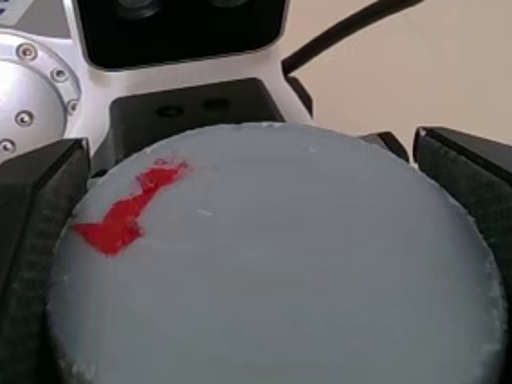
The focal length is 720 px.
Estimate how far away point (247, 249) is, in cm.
7.7
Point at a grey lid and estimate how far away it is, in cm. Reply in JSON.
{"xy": [285, 356], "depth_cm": 6.7}
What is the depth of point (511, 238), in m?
0.075
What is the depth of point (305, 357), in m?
0.066
